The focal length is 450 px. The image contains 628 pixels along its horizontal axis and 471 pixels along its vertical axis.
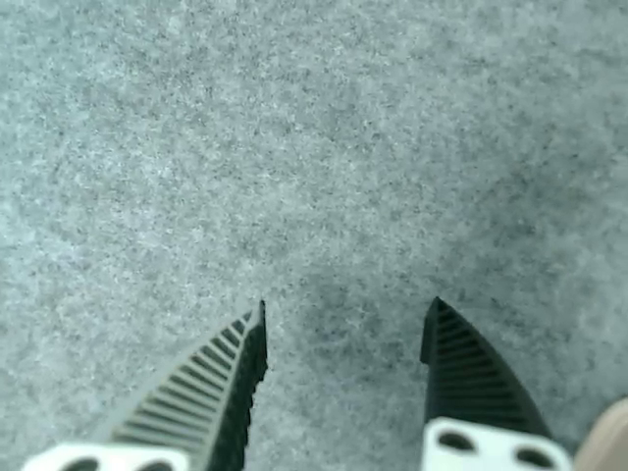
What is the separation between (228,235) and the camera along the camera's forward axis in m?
0.129

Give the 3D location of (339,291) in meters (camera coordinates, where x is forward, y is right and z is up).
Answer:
(0.128, 0.010, -0.018)

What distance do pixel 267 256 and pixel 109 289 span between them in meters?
0.047

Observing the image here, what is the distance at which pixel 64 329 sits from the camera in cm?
13.0

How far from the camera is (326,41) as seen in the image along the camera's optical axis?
5.06 inches

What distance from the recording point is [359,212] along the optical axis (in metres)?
0.128

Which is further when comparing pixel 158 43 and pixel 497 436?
pixel 158 43

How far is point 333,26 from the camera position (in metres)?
0.128

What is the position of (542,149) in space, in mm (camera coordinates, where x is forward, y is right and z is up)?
(128, 68, 23)

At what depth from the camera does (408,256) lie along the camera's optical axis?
0.128m

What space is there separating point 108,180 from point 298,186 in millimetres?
55

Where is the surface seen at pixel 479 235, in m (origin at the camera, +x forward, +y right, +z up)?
(0.128, 0.050, -0.001)

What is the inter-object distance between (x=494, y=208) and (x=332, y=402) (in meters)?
0.072

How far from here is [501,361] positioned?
9.4cm

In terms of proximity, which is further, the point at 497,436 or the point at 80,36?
the point at 80,36

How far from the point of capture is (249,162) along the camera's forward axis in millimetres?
129

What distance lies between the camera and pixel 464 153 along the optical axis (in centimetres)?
12.8

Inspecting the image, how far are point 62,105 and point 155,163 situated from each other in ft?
0.106

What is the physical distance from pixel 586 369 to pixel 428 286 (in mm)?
51
